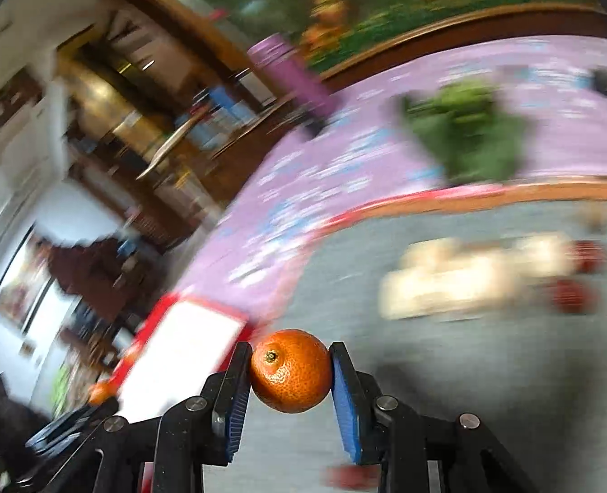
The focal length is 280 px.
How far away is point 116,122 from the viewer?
6.179 feet

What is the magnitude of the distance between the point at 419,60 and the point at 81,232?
5433 mm

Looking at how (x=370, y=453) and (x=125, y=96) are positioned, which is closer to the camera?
(x=370, y=453)

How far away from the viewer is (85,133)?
277.3 centimetres

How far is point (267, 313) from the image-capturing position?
27.3 cm

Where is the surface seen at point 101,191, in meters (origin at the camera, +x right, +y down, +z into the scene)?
(-3.575, -1.115, 3.981)

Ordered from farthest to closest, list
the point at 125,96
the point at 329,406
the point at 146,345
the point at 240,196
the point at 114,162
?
the point at 114,162
the point at 125,96
the point at 240,196
the point at 146,345
the point at 329,406

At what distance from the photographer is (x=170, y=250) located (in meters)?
4.161

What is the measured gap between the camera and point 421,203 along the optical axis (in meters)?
0.216

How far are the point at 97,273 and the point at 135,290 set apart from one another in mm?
567

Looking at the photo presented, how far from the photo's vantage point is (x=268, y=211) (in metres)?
0.436

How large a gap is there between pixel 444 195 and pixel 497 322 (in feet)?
0.374

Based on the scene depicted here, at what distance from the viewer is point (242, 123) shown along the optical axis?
5.318 feet

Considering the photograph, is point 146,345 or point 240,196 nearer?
point 146,345

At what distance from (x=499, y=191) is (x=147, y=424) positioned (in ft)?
0.801

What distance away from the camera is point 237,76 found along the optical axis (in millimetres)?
1456

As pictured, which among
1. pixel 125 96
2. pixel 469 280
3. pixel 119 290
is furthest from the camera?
pixel 119 290

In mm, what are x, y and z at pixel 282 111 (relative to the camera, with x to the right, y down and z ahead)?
(-108, -779, 1460)

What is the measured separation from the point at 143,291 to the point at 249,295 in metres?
3.502

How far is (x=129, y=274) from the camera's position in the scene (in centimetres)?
275.4

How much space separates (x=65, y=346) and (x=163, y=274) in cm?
219.4

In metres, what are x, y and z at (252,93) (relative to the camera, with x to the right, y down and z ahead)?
(-0.298, -0.972, 1.545)
